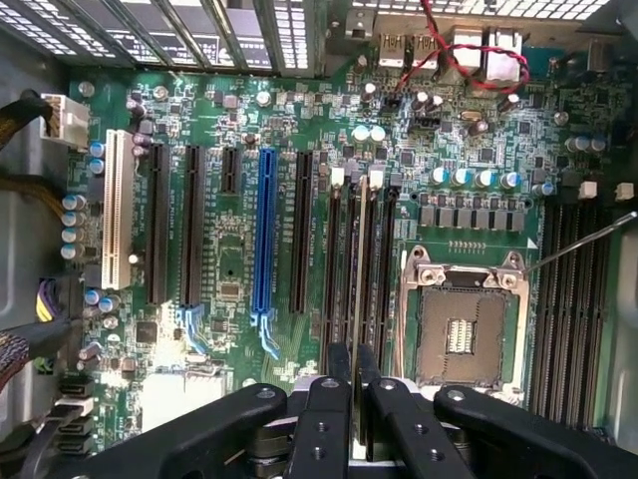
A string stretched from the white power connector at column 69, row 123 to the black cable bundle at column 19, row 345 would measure 111 mm.
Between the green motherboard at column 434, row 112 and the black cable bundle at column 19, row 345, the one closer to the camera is the black cable bundle.
